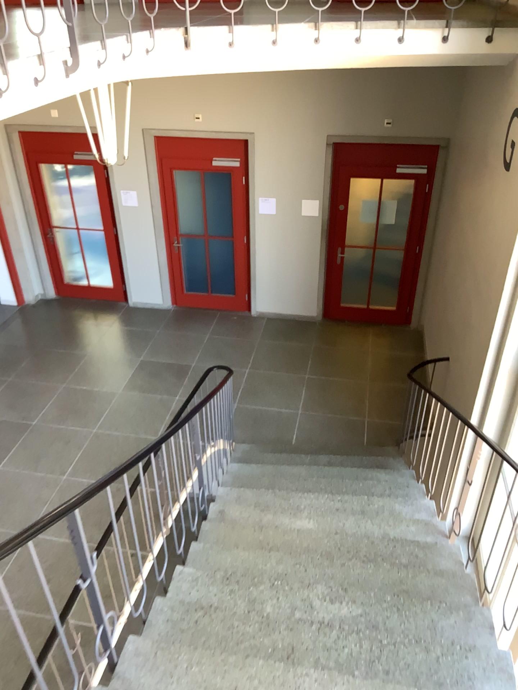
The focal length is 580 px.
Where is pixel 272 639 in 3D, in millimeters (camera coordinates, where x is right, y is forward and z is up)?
(64, 2514, -1317)

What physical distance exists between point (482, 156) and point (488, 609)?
3.41 m

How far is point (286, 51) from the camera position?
3877mm

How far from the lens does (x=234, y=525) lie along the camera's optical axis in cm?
374

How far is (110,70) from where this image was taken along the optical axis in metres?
3.23

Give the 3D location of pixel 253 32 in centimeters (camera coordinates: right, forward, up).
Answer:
(-3, 380, 202)

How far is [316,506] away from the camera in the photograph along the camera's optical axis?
13.5 feet

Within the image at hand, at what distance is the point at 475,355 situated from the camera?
4324 mm

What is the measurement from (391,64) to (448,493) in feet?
9.89

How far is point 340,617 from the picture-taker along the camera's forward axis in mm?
2730

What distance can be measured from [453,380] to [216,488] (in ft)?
7.18

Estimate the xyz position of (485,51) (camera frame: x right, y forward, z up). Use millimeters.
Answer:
(1548, 3912, 1948)

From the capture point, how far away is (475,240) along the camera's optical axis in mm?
4719

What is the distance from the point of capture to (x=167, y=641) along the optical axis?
246cm

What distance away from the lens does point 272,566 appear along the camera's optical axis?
10.6 ft

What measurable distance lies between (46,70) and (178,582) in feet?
8.55

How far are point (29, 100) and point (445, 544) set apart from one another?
11.1 feet

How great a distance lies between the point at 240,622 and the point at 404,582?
0.99m
